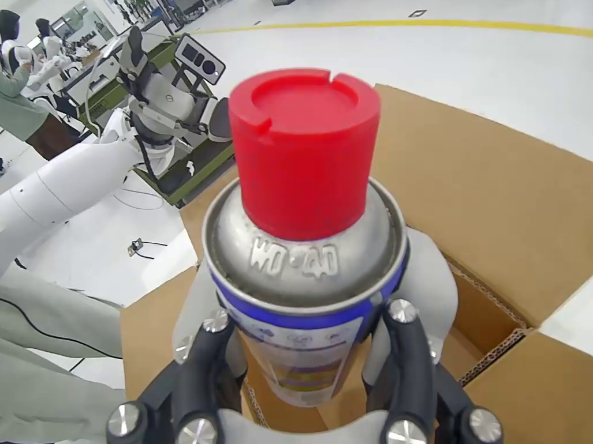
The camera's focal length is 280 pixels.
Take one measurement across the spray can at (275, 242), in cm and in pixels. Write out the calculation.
Actual span ≈ 6.3 cm
Edge pixels: (205, 257), (401, 216)
Span in pixels = √((401 − 205)² + (257 − 216)²) = 200 px
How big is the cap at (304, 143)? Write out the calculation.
Actual span ≈ 4.4 cm
Edge pixels: (304, 69), (304, 240)
Span in pixels = 240 − 69 = 171 px
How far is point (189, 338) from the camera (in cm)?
8.7
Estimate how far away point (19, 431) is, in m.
0.524
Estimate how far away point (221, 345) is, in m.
0.084
